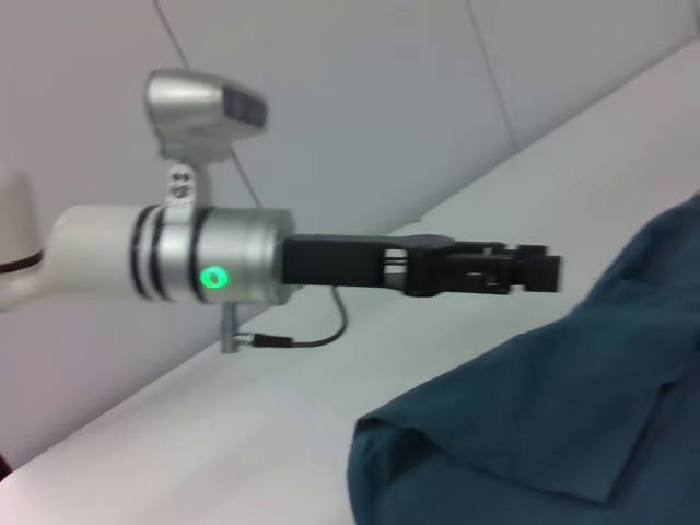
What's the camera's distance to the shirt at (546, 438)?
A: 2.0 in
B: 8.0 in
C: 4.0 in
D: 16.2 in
D
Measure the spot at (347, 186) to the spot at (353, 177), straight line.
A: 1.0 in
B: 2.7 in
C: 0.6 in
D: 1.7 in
C
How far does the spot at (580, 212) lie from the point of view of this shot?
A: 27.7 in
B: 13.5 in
A
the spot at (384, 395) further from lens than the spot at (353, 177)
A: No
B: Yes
A
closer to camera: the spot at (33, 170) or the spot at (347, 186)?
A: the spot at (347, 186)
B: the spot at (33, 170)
B
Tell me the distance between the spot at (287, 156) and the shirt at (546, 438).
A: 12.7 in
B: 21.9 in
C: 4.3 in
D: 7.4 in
B
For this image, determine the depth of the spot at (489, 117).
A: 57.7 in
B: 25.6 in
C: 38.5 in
C
